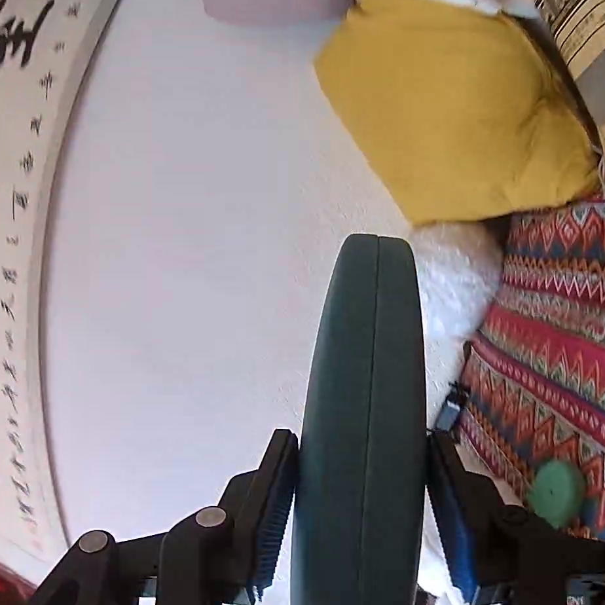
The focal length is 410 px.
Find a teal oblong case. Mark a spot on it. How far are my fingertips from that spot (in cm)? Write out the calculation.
Where the fingertips would meet: pixel (359, 444), depth ≈ 12.9 cm
Teal oblong case: pixel (362, 456), depth ≈ 9.6 cm
Ahead = object depth - fingertip depth = 9.6 - 12.9 = -3.3 cm
Right of the fingertips ≈ 0.0 cm
Down from the fingertips ≈ -0.6 cm
Distance = √(ahead² + right² + down²) = √((-3.3)² + 0.0² + (-0.6)²) = 3.4 cm
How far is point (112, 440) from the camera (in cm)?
69.4
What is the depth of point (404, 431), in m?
0.100
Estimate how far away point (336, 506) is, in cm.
9.1
